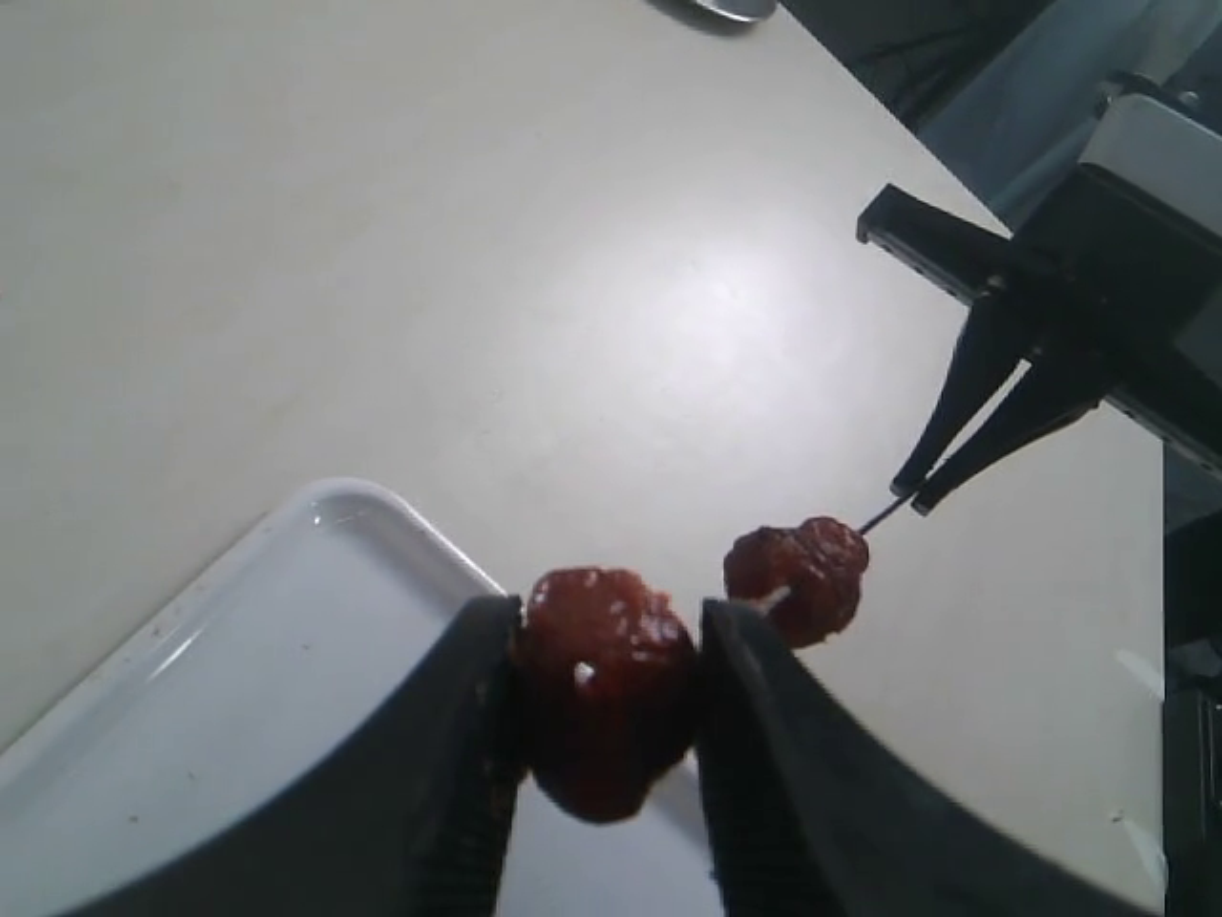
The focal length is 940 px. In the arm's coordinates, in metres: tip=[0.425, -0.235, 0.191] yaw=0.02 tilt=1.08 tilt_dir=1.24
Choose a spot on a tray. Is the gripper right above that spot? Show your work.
Tray: pixel (281, 648)
Spot straight below the gripper: (620, 666)
Gap right in the picture ≈ 0.005 m (measured in the arm's xy plane; from this camera angle, the point appears left of the landing spot)
Gap up in the picture ≈ 0.073 m
Picture right, in the arm's axes = (cos(yaw), sin(yaw)) = (cos(0.02), sin(0.02)) = (1.000, 0.020)
Picture up, in the arm's axes = (-sin(yaw), cos(yaw)) = (-0.020, 1.000)
Move = gap right * picture right + gap up * picture up = 0.005 * (1.000, 0.020) + 0.073 * (-0.020, 1.000) = (0.004, 0.073) m
Target = tip + move = (0.425, -0.235) + (0.004, 0.073) = (0.429, -0.162) m
Distance to move = sqrt(0.004^2 + 0.073^2) = 0.073 m
Lined up (within 0.02 m)? 0.073 >= 0.02, so no
